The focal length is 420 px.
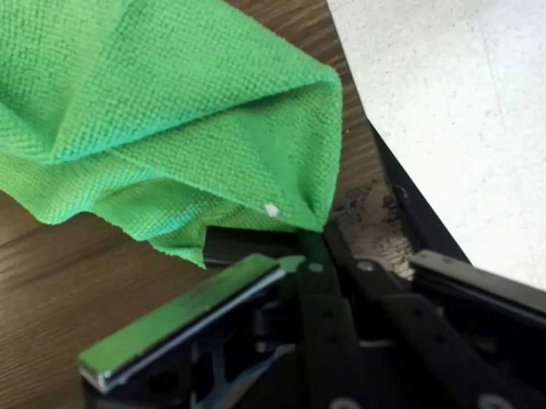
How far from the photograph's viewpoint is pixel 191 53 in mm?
155

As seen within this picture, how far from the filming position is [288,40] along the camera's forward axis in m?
0.179

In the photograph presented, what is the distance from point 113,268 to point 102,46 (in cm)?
10.9

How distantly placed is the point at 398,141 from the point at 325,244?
2.979 ft

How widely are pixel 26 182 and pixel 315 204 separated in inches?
4.73

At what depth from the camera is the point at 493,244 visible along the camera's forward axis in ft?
3.672

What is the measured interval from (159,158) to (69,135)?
0.033 metres

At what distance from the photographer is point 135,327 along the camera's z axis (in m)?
0.098

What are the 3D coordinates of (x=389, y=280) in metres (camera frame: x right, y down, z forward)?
(0.034, 0.022, 0.124)

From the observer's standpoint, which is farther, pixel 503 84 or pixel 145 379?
pixel 503 84

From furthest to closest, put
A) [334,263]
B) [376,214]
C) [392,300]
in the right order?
[376,214] > [334,263] > [392,300]

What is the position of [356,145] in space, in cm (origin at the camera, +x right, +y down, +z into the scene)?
(3.8, -2.7, 19.5)

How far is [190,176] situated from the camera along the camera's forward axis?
0.158 metres

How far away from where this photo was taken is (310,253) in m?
0.142

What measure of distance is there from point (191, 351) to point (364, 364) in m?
0.038

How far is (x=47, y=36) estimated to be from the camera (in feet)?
0.504

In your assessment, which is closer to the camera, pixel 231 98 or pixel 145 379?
pixel 145 379

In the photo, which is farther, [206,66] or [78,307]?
[78,307]

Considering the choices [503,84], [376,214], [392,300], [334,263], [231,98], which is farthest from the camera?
[503,84]

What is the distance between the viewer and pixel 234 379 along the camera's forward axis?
0.112 meters

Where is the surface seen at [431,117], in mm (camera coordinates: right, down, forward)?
(365, -201, 983)

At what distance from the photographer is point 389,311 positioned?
0.101m

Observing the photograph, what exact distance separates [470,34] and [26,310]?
997mm
